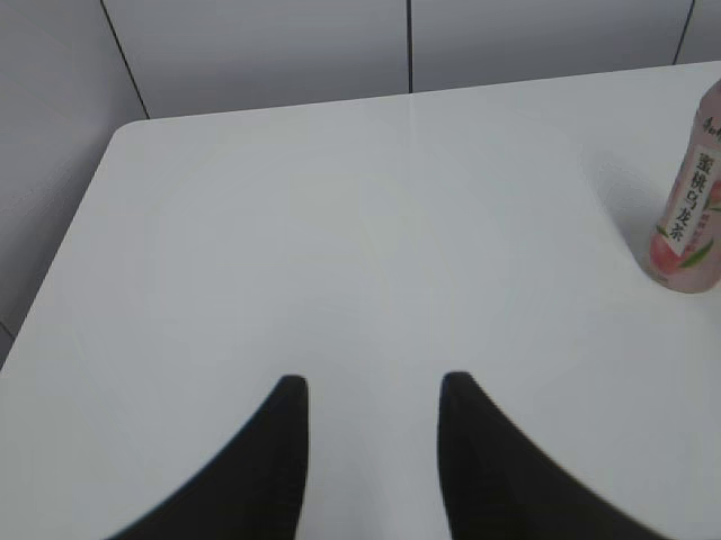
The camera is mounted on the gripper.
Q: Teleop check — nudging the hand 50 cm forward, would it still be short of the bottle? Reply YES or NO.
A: NO
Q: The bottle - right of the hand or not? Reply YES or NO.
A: YES
